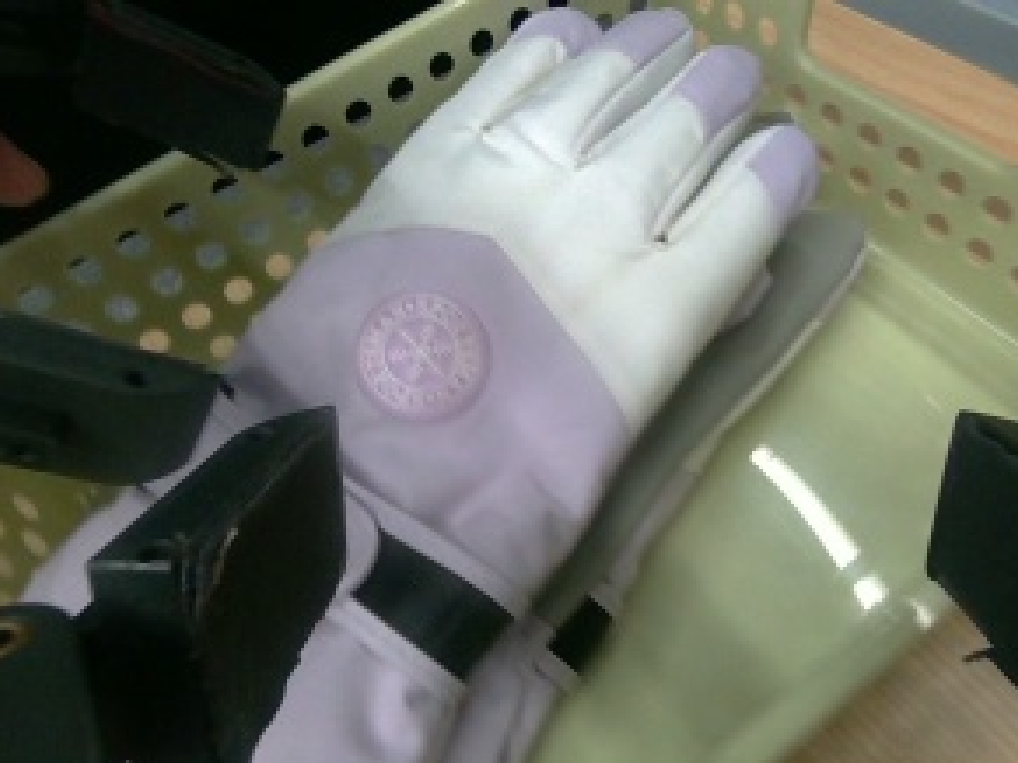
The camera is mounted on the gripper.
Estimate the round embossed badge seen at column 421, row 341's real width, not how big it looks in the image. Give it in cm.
The round embossed badge seen at column 421, row 341 is roughly 2.9 cm across.

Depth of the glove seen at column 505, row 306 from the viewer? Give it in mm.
The glove seen at column 505, row 306 lies at roughly 178 mm from the camera.

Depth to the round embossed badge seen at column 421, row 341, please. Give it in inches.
Relative to the camera, the round embossed badge seen at column 421, row 341 sits at a depth of 6.8 in.

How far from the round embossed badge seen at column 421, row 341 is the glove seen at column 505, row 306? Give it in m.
The glove seen at column 505, row 306 and the round embossed badge seen at column 421, row 341 sit about 0.021 m from each other.

